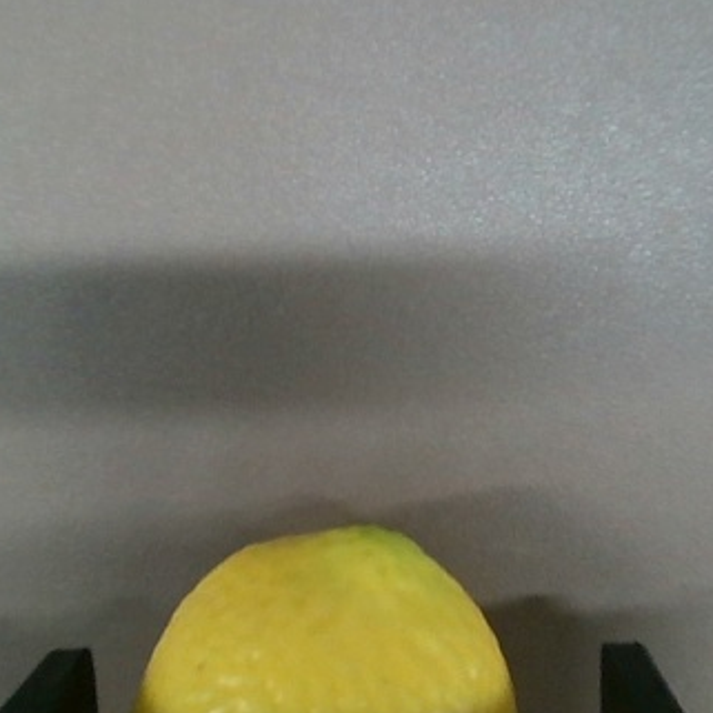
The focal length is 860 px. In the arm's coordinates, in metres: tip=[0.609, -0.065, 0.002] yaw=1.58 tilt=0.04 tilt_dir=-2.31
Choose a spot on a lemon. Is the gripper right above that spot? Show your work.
Lemon: at (318, 709)
Where the gripper would land: (350, 658)
Error right in the picture ≈ 0.000 m
Error up in the picture ≈ 0.015 m (measured in the arm's xy plane; from this camera angle, the point appears below the landing spot)
Picture right, in the arm's axes = (cos(yaw), sin(yaw)) = (cos(1.58), sin(1.58)) = (-0.009, 1.000)
Picture up, in the arm's axes = (-sin(yaw), cos(yaw)) = (-1.000, -0.009)
Move = error right · picture right + error up · picture up = 0.000 · (-0.009, 1.000) + 0.015 · (-1.000, -0.009) = (-0.015, 0.000) m
New position = tip + move = (0.609, -0.065) + (-0.015, 0.000) = (0.594, -0.065) m
Distance to move = √((-0.015)² + 0.000²) = 0.015 m
Lined up (within 0.02 m)? 0.015 < 0.02, so yes
